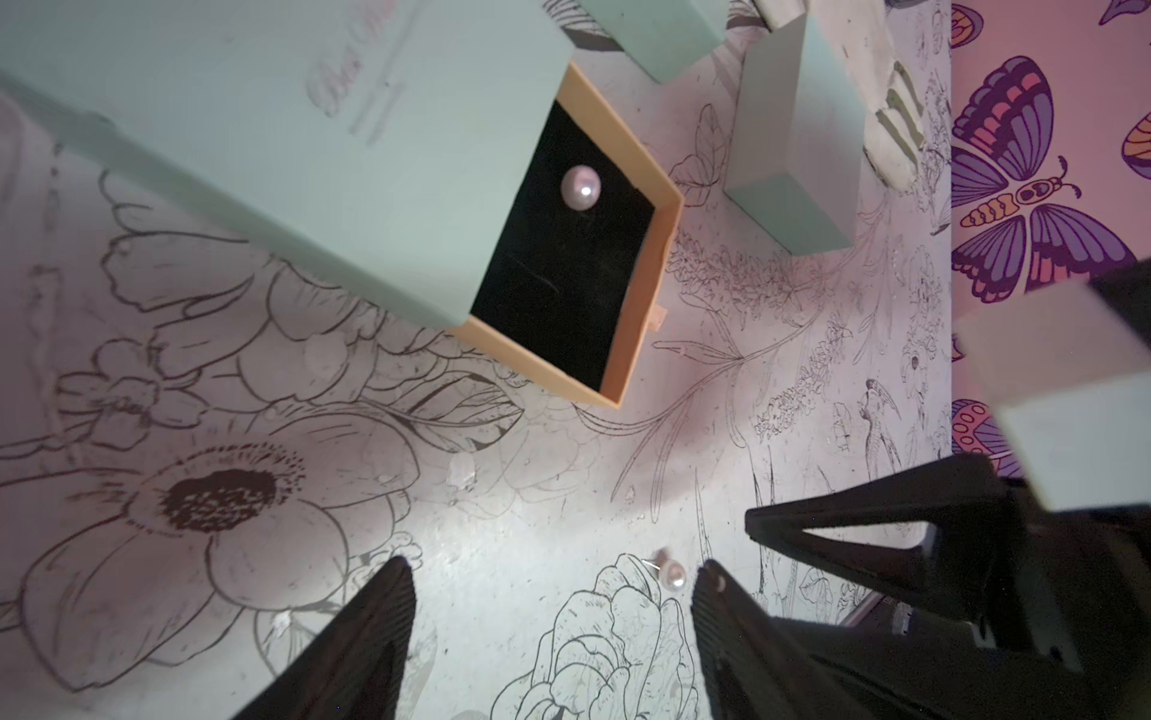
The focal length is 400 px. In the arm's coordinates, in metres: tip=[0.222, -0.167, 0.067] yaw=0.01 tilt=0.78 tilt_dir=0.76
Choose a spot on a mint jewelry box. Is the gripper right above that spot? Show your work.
Mint jewelry box: pixel (280, 157)
Spot straight below the gripper: (454, 509)
Error right in the picture: about -0.054 m
Error up in the picture: about 0.089 m
Picture right, in the arm's axes = (cos(yaw), sin(yaw)) = (cos(0.01), sin(0.01)) = (1.000, 0.010)
Picture up, in the arm's axes = (-sin(yaw), cos(yaw)) = (-0.010, 1.000)
Move = error right * picture right + error up * picture up = -0.054 * (1.000, 0.010) + 0.089 * (-0.010, 1.000) = (-0.055, 0.088) m
Goal = tip + move = (0.222, -0.167) + (-0.055, 0.088) = (0.167, -0.079) m
Length of the move = sqrt((-0.055)^2 + 0.088^2) = 0.104 m
Lined up (within 0.02 m)? 0.104 >= 0.02, so no
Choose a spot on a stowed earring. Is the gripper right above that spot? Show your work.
Stowed earring: pixel (579, 187)
Spot straight below the gripper: (454, 509)
Error right in the picture: about 0.030 m
Error up in the picture: about 0.105 m
Picture right, in the arm's axes = (cos(yaw), sin(yaw)) = (cos(0.01), sin(0.01)) = (1.000, 0.010)
Picture up, in the arm's axes = (-sin(yaw), cos(yaw)) = (-0.010, 1.000)
Move = error right * picture right + error up * picture up = 0.030 * (1.000, 0.010) + 0.105 * (-0.010, 1.000) = (0.029, 0.105) m
Goal = tip + move = (0.222, -0.167) + (0.029, 0.105) = (0.251, -0.062) m
Length of the move = sqrt(0.029^2 + 0.105^2) = 0.109 m
Lined up (within 0.02 m)? 0.109 >= 0.02, so no
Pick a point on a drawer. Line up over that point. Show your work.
Drawer: pixel (639, 292)
Spot straight below the gripper: (454, 509)
Error right in the picture: about 0.065 m
Error up in the picture: about 0.075 m
Picture right, in the arm's axes = (cos(yaw), sin(yaw)) = (cos(0.01), sin(0.01)) = (1.000, 0.010)
Picture up, in the arm's axes = (-sin(yaw), cos(yaw)) = (-0.010, 1.000)
Move = error right * picture right + error up * picture up = 0.065 * (1.000, 0.010) + 0.075 * (-0.010, 1.000) = (0.064, 0.076) m
Goal = tip + move = (0.222, -0.167) + (0.064, 0.076) = (0.286, -0.091) m
Length of the move = sqrt(0.064^2 + 0.076^2) = 0.099 m
Lined up before moving (within 0.02 m)? 0.099 >= 0.02, so no
